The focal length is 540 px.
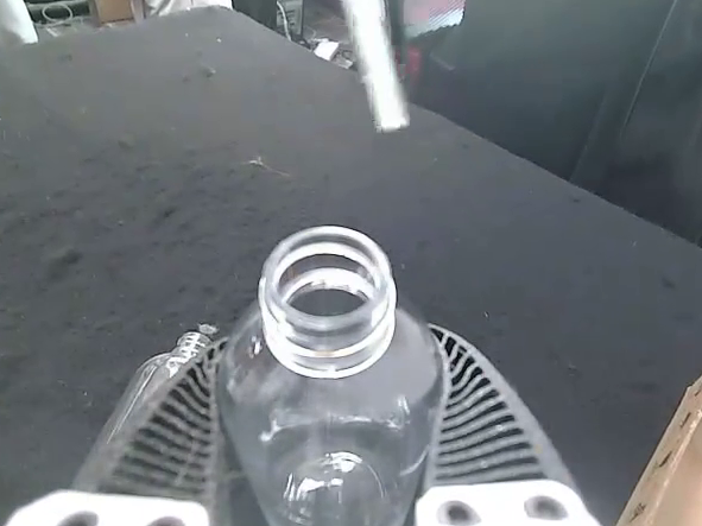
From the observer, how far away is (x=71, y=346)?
30.1 cm

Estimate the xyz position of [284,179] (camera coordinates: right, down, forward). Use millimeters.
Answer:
(-54, -67, 432)

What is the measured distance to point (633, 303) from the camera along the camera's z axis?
363 mm

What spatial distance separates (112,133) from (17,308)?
194mm

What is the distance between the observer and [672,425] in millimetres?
297

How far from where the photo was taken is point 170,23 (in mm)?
635

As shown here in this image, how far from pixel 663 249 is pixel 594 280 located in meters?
0.074

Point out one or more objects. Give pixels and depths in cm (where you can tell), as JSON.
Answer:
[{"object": "bottle", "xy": [329, 360]}, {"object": "box", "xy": [700, 444], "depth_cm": 30.0}]

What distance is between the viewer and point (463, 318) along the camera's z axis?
0.339 metres

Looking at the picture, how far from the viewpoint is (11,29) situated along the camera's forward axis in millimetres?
1202

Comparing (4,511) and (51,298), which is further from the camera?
(51,298)

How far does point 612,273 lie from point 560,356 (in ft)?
0.305

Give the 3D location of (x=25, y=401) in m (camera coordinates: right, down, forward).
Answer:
(-0.169, 0.072, 0.282)

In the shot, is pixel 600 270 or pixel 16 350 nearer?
pixel 16 350

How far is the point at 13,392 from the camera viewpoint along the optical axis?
28.6cm

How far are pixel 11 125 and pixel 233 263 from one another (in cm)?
26.5

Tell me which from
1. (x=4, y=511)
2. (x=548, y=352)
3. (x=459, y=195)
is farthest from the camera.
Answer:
(x=459, y=195)

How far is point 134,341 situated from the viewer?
1.008 feet
